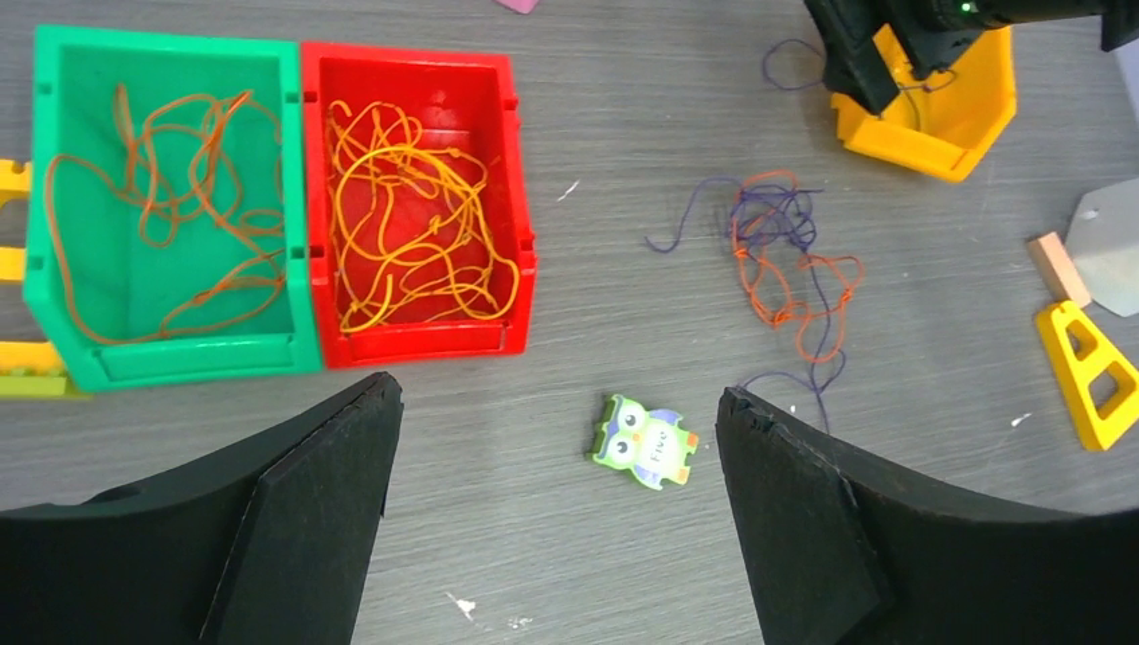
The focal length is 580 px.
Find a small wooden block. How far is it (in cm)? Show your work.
Position in the image: (1053, 262)
Endpoints: (1040, 238), (1076, 304)
Span in the image = √((1076 - 1040)² + (304 - 238)²) = 75 px
Physical span ≈ 6.9 cm
Depth = focal length × physical span / span in the image = 580 × 6.9 / 75 = 53.4 cm
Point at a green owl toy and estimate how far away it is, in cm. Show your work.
Position in the image: (646, 446)
Endpoints: (598, 431), (687, 457)
Span in the image = √((687 - 598)² + (457 - 431)²) = 93 px
Physical span ≈ 6.5 cm
Depth = focal length × physical span / span in the image = 580 × 6.5 / 93 = 40.5 cm
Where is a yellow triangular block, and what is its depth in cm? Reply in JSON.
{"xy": [1081, 362], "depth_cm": 52.2}
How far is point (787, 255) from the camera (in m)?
0.48
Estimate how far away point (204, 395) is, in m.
0.34
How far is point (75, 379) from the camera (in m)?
0.30
